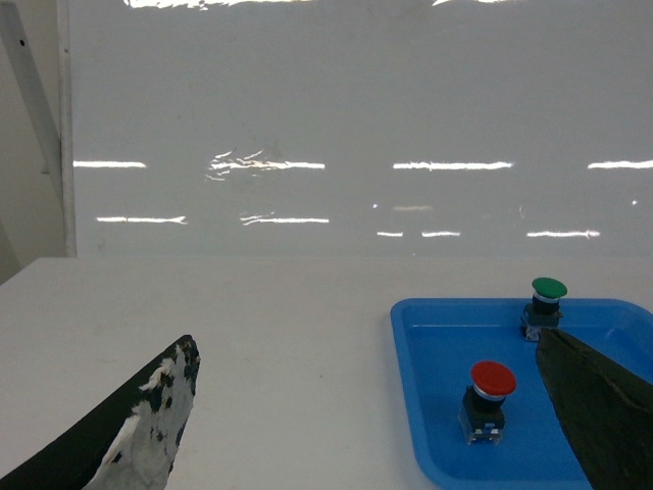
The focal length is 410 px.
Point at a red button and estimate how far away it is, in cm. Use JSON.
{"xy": [495, 380], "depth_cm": 35.7}
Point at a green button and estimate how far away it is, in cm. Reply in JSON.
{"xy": [549, 288], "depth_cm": 48.6}
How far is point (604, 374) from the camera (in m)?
0.080
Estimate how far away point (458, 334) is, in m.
0.529
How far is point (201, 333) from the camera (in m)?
0.543
